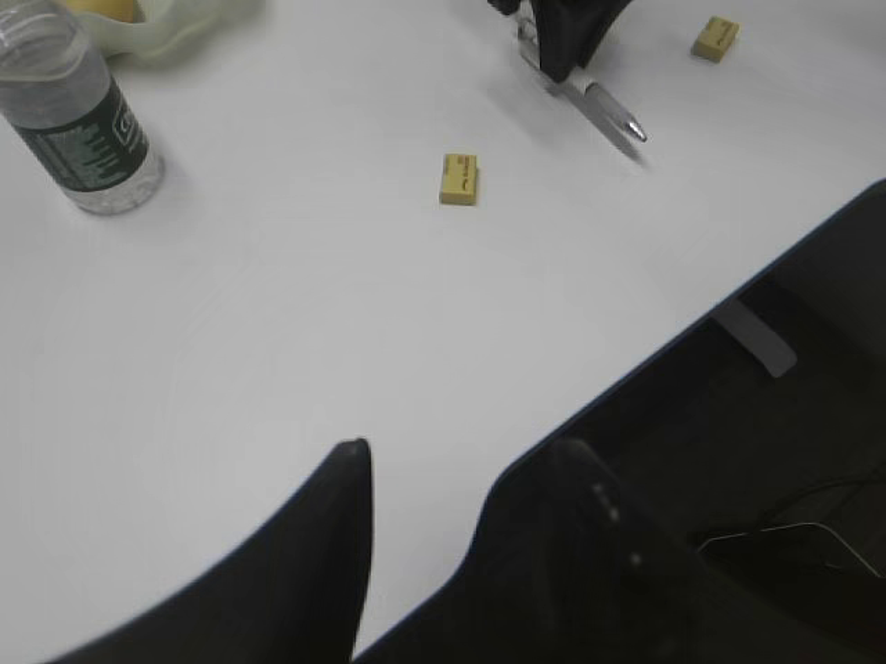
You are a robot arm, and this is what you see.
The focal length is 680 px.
Which horizontal direction in the frame leads the eraser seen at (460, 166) to the bottle? -> left
If the gripper has to reach the bottle, which way should it move vertically in the image, up or down? -> up
